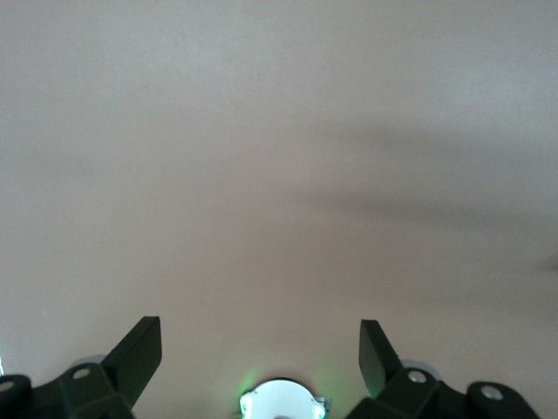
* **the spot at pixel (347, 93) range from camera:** 51 centimetres
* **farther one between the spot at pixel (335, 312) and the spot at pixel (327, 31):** The spot at pixel (335, 312)
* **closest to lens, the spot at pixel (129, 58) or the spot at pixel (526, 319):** The spot at pixel (129, 58)
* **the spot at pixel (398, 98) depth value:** 51 centimetres
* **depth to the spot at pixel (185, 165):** 57 centimetres
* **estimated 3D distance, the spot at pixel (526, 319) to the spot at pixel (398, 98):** 48 centimetres
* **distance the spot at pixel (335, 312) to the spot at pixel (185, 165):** 39 centimetres
